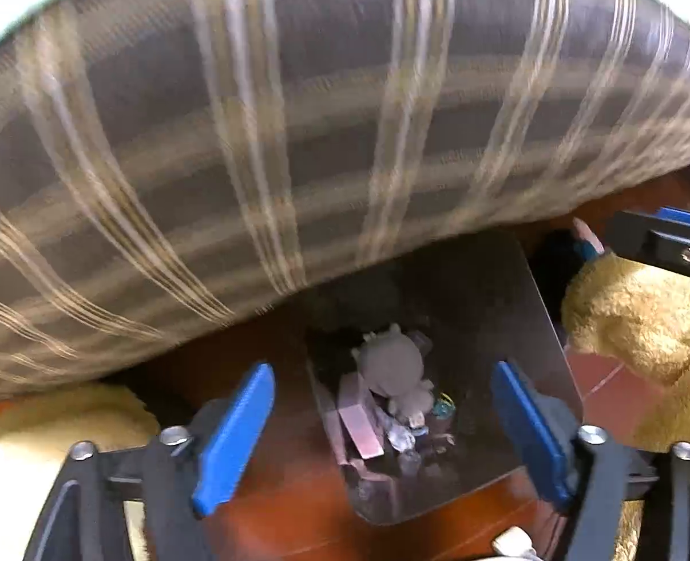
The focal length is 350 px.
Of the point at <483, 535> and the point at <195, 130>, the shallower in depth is the point at <195, 130>.
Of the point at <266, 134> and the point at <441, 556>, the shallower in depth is the point at <266, 134>.
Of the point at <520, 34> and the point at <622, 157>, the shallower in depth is the point at <520, 34>.
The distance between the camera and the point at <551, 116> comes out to 10 cm.
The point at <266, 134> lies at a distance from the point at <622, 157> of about 20 cm.
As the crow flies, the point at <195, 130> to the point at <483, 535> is 52 cm.
